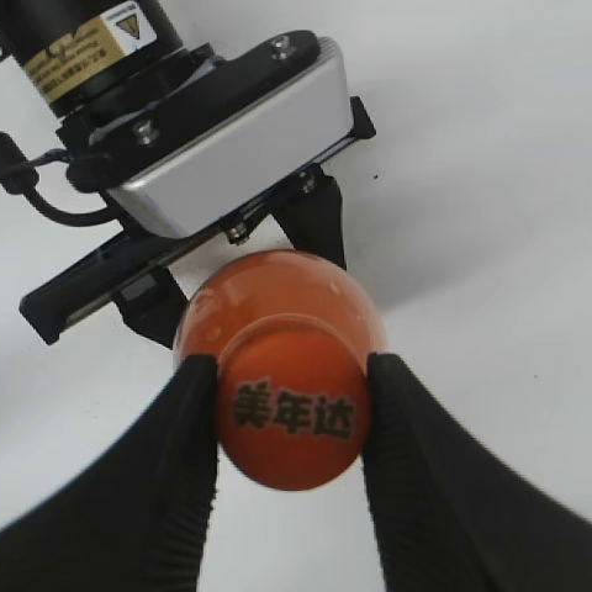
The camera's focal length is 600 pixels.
### The distance from the gripper fingertips to the orange cap at 291,413 is what?
1.8 centimetres.

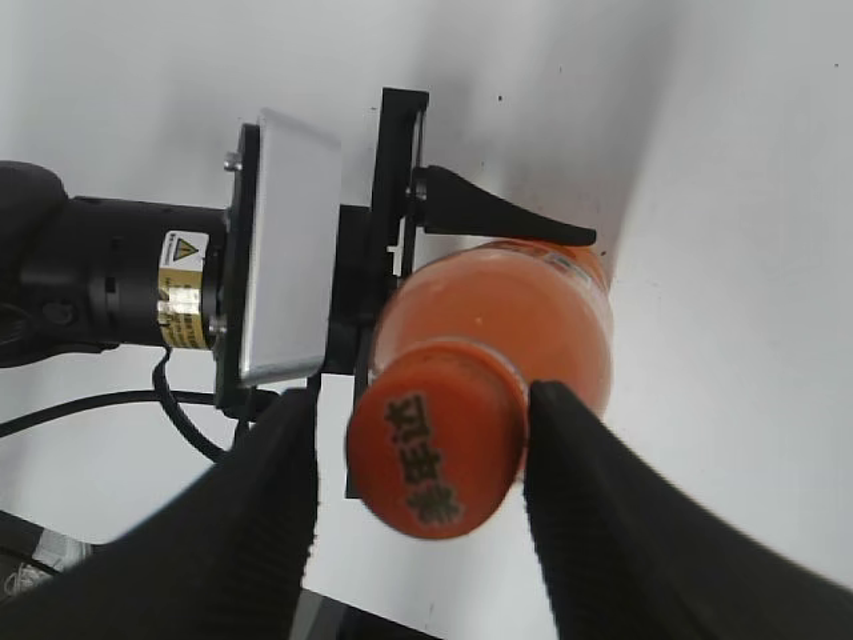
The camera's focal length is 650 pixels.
### The distance from the gripper fingertips to the cap at 433,454 is what?
1.8 centimetres.

